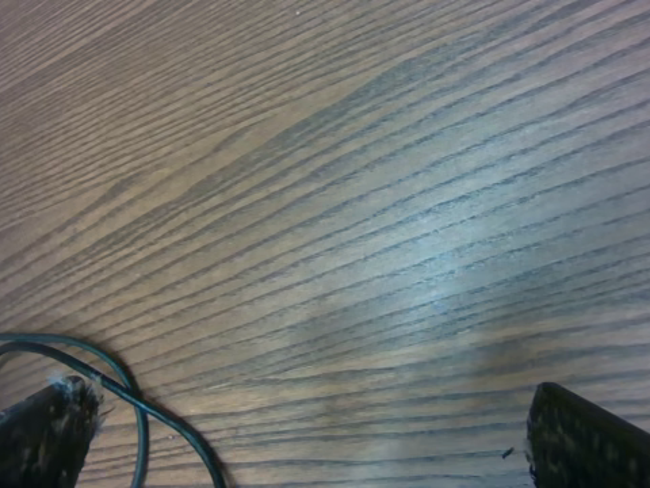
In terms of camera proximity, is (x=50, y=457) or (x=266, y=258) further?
(x=266, y=258)

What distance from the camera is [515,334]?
16.8cm

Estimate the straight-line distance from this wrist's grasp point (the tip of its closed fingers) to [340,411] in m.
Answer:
0.099

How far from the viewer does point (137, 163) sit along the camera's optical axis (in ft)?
0.782

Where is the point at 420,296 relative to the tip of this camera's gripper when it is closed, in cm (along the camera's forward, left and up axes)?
(8.6, -4.1, 1.3)

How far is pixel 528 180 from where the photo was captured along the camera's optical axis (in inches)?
6.78

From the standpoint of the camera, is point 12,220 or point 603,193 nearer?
point 603,193

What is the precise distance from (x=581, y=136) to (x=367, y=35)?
10.1 centimetres

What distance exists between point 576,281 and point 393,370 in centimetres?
7.8

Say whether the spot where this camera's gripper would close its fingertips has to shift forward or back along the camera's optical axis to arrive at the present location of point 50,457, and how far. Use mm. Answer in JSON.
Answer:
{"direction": "back", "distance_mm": 17}

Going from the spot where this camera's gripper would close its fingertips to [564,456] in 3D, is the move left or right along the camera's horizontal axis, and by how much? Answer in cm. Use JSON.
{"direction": "right", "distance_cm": 4.7}

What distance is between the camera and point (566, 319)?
16.3cm

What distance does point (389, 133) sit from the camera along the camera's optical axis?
0.633 feet

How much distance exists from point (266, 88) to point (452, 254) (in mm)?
120

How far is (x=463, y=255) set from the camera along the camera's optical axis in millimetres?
177

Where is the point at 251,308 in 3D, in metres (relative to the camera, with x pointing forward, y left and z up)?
(0.206, 0.035, -0.030)

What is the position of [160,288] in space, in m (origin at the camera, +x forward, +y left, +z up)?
(0.224, 0.085, -0.023)

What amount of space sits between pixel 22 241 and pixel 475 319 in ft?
0.853

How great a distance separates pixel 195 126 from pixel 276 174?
0.056 meters

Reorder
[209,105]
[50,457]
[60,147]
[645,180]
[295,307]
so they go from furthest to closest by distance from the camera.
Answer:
[60,147] > [209,105] > [295,307] > [645,180] > [50,457]

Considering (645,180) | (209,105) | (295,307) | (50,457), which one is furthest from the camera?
(209,105)

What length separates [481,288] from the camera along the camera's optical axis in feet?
0.570

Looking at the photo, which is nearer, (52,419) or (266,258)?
(52,419)

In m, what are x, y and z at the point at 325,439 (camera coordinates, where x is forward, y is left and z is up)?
(0.188, 0.000, -0.084)

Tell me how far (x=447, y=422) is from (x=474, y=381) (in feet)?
0.063

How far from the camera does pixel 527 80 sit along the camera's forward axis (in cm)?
17.6

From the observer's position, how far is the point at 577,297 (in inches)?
6.39
